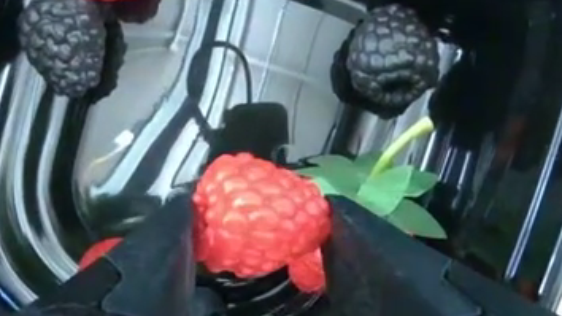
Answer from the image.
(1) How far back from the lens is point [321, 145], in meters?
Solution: 0.15 m
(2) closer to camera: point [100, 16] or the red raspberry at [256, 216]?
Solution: the red raspberry at [256, 216]
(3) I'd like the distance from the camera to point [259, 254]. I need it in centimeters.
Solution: 9 cm
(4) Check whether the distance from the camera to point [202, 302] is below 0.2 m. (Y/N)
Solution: Y
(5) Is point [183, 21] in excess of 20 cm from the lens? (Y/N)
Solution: N
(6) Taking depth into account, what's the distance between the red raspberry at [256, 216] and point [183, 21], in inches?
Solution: 3 in
